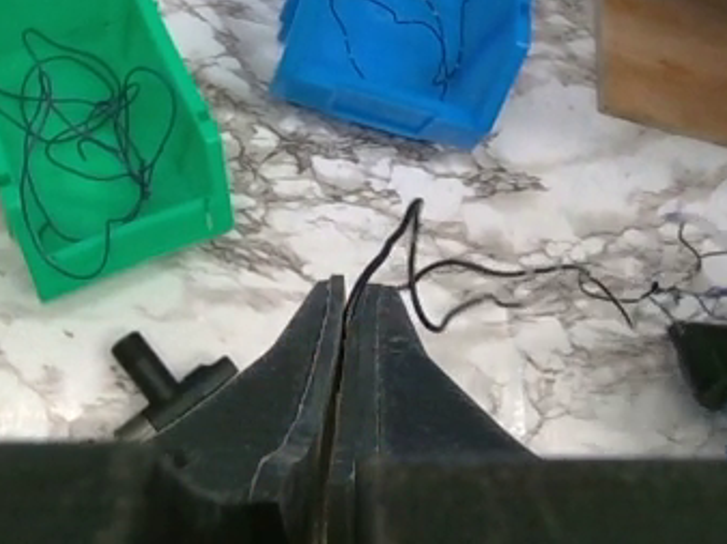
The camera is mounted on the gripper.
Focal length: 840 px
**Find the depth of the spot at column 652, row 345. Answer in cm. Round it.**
I'd estimate 63 centimetres.

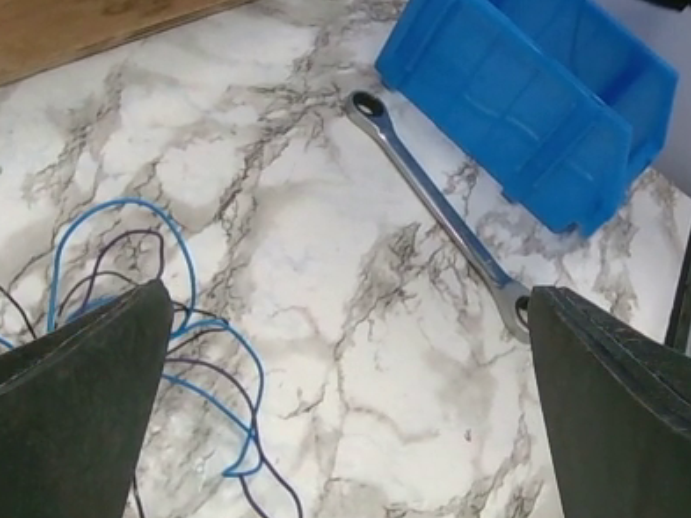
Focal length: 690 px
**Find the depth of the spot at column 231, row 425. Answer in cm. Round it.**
I'd estimate 35 centimetres.

